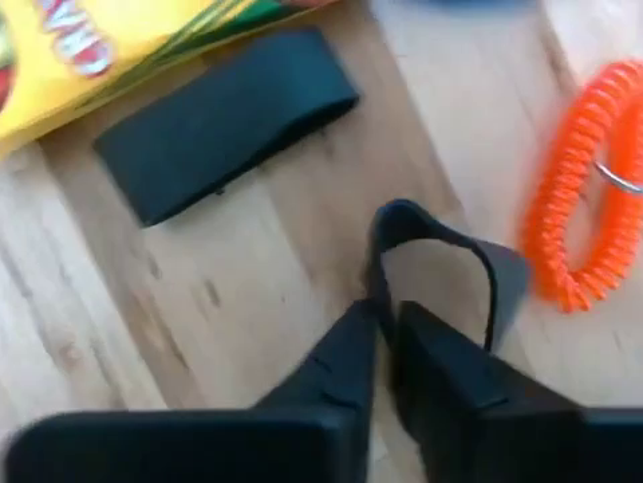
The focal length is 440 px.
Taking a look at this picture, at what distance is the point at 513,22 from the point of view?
0.342ft

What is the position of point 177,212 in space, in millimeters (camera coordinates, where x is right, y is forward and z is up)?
(-31, 97, 6)

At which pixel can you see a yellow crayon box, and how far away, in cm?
[87, 54], 8.4 cm

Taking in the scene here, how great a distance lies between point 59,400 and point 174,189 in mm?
55

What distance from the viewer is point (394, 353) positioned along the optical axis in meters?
0.10

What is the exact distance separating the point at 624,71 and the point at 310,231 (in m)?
0.09

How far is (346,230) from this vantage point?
10.3cm

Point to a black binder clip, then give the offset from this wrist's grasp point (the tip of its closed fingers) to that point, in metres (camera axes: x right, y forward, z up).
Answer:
[437, 274], offset (0.009, -0.007, 0.010)

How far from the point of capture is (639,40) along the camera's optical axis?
107 millimetres

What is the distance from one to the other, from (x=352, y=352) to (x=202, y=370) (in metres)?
0.04

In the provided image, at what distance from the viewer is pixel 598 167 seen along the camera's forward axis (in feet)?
0.33

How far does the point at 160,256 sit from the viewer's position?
0.329 ft

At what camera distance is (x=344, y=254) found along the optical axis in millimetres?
103

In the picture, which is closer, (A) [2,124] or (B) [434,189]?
(A) [2,124]

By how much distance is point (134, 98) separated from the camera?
98 mm

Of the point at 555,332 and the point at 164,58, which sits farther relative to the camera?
the point at 555,332

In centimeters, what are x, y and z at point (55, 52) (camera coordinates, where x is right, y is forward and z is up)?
(-4.9, 8.3, 3.5)

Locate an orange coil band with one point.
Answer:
[592,188]
